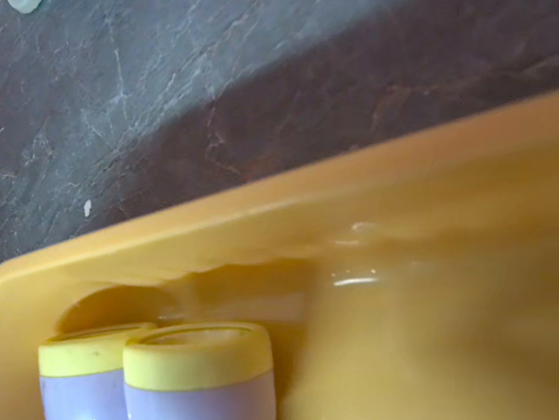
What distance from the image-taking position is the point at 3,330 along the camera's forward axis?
14.8 centimetres

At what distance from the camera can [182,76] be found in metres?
0.18

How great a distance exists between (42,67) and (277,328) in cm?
19.0

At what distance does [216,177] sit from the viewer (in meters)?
0.17

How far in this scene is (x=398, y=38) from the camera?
14.4 centimetres

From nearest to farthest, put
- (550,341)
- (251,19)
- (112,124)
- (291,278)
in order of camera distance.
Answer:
(550,341), (291,278), (251,19), (112,124)

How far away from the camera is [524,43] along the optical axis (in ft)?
0.42

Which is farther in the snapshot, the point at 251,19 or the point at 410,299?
the point at 251,19

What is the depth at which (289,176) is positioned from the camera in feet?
0.28

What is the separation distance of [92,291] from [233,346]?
0.06 m

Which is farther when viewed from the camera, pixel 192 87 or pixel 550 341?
pixel 192 87

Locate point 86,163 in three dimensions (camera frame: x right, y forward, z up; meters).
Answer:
(-0.095, 0.209, 0.021)

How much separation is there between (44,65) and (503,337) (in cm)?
23.7

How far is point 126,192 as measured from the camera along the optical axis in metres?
0.19

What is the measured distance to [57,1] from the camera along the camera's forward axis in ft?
0.76

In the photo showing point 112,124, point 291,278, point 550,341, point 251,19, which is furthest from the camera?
point 112,124

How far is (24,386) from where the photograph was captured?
0.525ft

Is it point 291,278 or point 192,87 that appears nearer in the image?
point 291,278

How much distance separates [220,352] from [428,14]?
0.10m

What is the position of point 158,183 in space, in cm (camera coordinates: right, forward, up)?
(-5.1, 18.4, 1.0)

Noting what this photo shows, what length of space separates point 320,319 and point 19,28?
0.771ft

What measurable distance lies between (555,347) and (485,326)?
0.01 metres

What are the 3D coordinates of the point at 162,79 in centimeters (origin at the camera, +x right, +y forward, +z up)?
(-5.0, 18.8, 5.1)
